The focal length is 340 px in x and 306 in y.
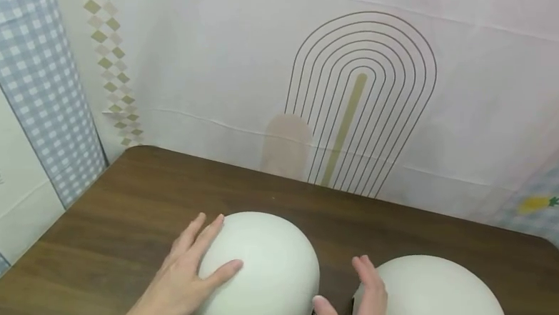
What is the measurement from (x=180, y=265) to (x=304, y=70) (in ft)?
1.29

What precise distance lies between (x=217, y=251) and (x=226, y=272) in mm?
49

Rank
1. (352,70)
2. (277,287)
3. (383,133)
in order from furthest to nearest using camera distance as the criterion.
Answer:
(383,133) → (352,70) → (277,287)

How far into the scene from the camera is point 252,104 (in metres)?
0.66

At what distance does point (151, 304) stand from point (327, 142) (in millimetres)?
440

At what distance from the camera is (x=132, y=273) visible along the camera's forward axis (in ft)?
1.82

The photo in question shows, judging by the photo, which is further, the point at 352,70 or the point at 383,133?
the point at 383,133

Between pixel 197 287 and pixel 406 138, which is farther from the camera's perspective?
pixel 406 138

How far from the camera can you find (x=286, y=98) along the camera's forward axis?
2.089 ft

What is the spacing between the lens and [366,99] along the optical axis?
2.004ft

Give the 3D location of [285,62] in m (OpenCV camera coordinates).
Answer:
(0.012, -0.181, 0.588)

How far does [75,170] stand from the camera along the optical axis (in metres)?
0.64

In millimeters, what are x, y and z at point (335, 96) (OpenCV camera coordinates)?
(103, -123, 616)

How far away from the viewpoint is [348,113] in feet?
2.09

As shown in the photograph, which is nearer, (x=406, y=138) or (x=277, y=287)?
(x=277, y=287)

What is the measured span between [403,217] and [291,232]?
0.35 meters

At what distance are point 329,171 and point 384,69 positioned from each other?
0.27 m

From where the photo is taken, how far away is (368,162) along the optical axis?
0.70 meters

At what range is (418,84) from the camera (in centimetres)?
56.1

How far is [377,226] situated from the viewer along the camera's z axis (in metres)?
0.72

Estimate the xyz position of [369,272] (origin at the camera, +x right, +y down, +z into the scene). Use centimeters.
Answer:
(11.0, 15.5, 40.5)

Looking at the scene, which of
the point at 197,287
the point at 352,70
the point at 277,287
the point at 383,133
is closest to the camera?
the point at 197,287

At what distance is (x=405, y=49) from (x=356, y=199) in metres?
0.38
